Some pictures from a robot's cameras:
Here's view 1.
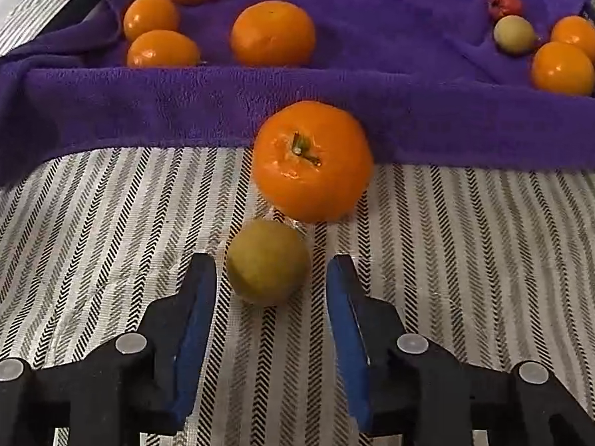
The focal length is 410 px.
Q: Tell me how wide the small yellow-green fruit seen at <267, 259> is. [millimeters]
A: 27 millimeters
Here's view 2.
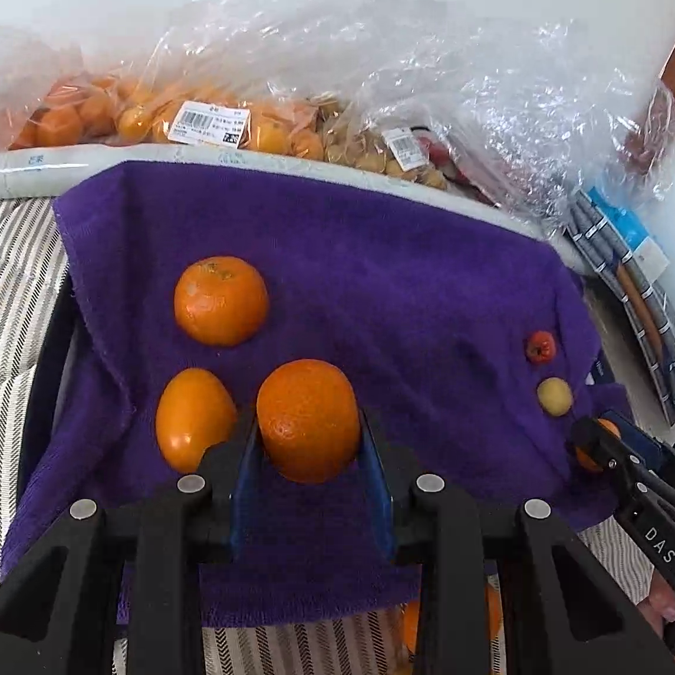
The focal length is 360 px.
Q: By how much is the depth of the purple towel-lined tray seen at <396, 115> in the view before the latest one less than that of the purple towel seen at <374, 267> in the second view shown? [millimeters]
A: 67 millimeters
